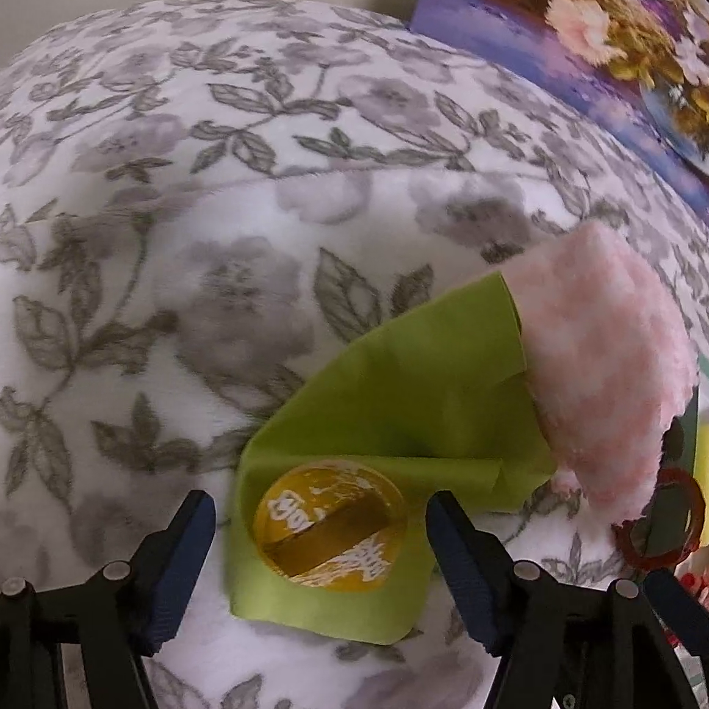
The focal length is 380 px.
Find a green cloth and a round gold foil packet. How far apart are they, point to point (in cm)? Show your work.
Green cloth: pixel (426, 400), depth ~ 11.9 cm
Round gold foil packet: pixel (331, 524), depth ~ 11.4 cm
Offset in the image plane ~ 5.0 cm
Depth offset = 11.9 - 11.4 = 0.5 cm
Distance = sqrt(offset in the image plane**2 + depth offset**2) = sqrt(5.0**2 + 0.5**2) = 5.0 cm
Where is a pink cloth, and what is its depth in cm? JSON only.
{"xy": [605, 340], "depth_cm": 10.0}
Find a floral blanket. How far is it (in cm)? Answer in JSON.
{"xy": [168, 213], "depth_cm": 14.5}
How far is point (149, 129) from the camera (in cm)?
16.7
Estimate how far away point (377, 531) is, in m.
0.113
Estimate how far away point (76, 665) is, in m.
0.113
